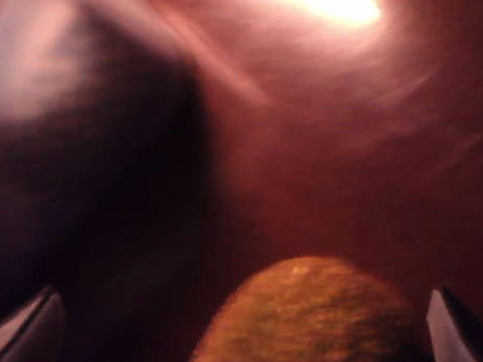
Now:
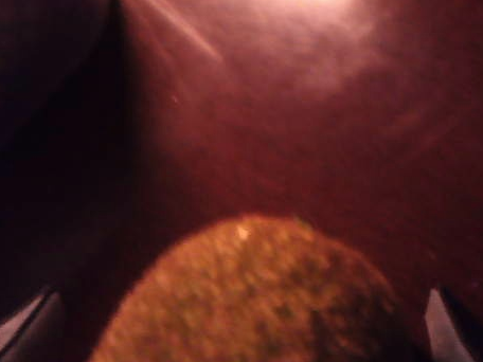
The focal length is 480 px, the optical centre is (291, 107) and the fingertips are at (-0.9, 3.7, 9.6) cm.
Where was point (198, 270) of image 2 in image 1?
[266, 296]
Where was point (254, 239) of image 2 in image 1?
[306, 274]
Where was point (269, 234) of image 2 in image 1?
[317, 270]
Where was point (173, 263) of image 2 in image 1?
[247, 292]
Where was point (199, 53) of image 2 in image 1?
[259, 113]
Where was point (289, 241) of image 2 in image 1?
[332, 276]
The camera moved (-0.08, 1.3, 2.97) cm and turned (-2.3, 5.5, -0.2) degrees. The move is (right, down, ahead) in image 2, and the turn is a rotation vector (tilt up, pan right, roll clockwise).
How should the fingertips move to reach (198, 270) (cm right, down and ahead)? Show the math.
Same point in image 1: (266, 296)
Lens distortion: small
Without the rotation = (266, 296) rotated by (2.3, -5.5, 0.2) degrees = (220, 276)
Shift in x = 220 - 198 = 22 px
Pixels from centre = 220 - 291 = -71 px
Depth = (focal length * move right - pixels from centre * move ahead) / shift = (480 * (-0.08) - (-71) * 2.97) / 22 = (-38.4 - (-210.87)) / 22 = 172.47 / 22 = 7.8 cm
Right of the camera = (x - centre x) * depth / focal length = (198 - 291) * 7.8 / 480 = -1.5 cm
Down from the camera = (y - centre y) * depth / focal length = (270 - 107) * 7.8 / 480 = 2.6 cm
From the fingertips = (right, down, depth) - fingertips = (-1.5, 2.6, 7.8) - (-0.9, 3.7, 9.6) = (-0.6, -1.1, -1.8) cm
If I closed now, would that point be between the fingertips? maybe
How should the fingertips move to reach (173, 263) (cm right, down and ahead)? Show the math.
Same point in image 1: (247, 292)
Lens distortion: small
Without the rotation = (247, 292) rotated by (2.3, -5.5, 0.2) degrees = (200, 272)
Shift in x = 200 - 173 = 27 px
Pixels from centre = 200 - 291 = -91 px
Depth = (focal length * move right - pixels from centre * move ahead) / shift = (480 * (-0.08) - (-91) * 2.97) / 27 = (-38.4 - (-270.27)) / 27 = 231.87 / 27 = 8.6 cm
Right of the camera = (x - centre x) * depth / focal length = (173 - 291) * 8.6 / 480 = -2.1 cm
Down from the camera = (y - centre y) * depth / focal length = (263 - 107) * 8.6 / 480 = 2.8 cm
From the fingertips = (right, down, depth) - fingertips = (-2.1, 2.8, 8.6) - (-0.9, 3.7, 9.6) = (-1.2, -0.9, -1.0) cm
If I closed now, would that point be between the fingertips? maybe
